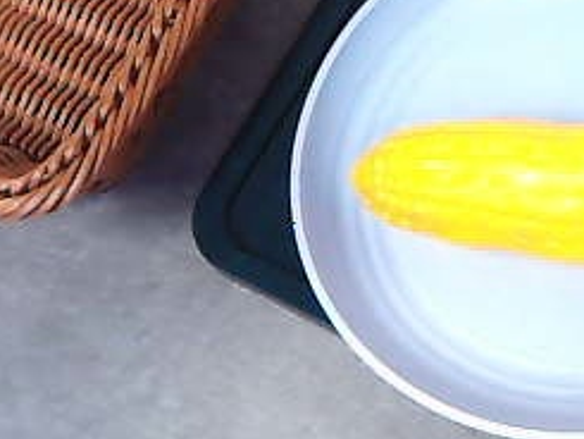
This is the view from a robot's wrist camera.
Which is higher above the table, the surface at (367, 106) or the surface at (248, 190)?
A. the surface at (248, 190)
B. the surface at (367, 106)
B

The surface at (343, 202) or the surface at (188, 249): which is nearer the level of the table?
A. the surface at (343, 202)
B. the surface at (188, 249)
B

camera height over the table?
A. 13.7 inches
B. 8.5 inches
A

